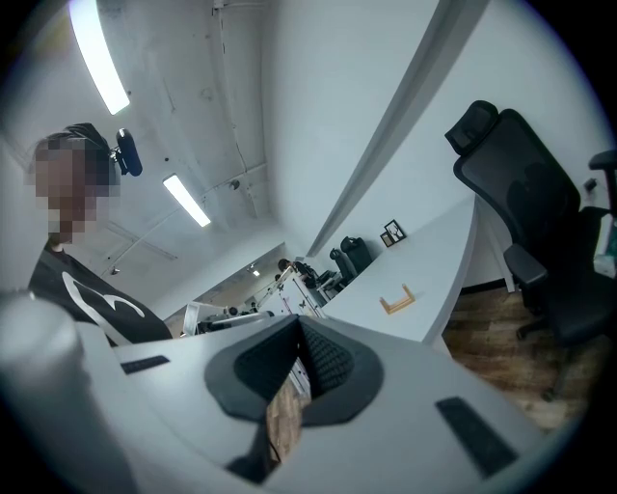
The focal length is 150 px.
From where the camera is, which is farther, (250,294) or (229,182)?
(250,294)

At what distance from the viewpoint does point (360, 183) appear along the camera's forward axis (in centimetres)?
128.0

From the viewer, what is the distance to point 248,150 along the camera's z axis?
1.923m

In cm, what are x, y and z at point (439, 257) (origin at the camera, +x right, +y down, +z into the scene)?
(52.8, 4.5, 46.0)

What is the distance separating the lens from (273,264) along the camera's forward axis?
475.0cm

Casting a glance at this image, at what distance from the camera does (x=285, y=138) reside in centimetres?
152.6

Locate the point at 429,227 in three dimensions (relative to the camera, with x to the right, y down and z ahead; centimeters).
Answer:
(87.3, -13.2, 84.8)

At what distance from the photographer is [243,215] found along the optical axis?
3.500 m

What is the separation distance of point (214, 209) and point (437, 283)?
11.032 feet

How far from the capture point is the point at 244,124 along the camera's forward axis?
1530 mm

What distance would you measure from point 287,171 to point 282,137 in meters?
0.484

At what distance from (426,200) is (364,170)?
57.2 centimetres

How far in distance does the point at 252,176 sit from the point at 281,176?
0.653 meters

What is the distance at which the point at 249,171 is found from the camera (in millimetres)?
2250

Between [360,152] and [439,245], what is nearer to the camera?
[439,245]

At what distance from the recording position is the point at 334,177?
132.4cm

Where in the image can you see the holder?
(396, 301)

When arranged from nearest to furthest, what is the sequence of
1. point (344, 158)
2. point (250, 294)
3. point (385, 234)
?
point (344, 158) → point (385, 234) → point (250, 294)
